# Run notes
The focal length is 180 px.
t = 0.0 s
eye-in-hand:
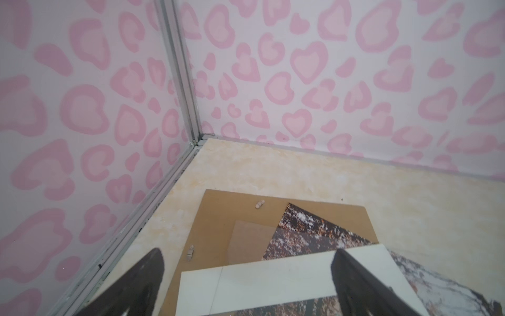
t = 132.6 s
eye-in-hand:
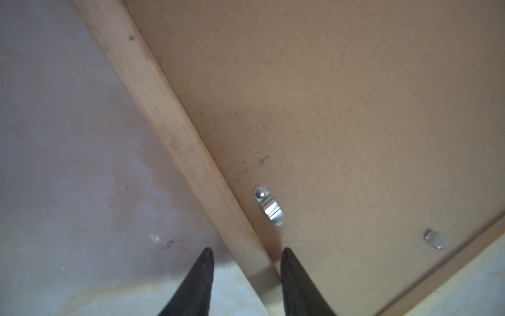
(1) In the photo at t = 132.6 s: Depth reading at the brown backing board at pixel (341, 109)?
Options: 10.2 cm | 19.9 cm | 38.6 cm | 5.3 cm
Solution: 10.2 cm
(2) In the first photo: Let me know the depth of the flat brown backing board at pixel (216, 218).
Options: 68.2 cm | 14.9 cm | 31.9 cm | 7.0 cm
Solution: 31.9 cm
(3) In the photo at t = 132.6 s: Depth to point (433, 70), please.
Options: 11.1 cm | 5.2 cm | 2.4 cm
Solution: 11.1 cm
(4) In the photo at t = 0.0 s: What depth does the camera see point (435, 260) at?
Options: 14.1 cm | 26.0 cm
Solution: 26.0 cm
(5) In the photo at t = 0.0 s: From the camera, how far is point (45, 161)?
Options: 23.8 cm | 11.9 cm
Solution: 23.8 cm
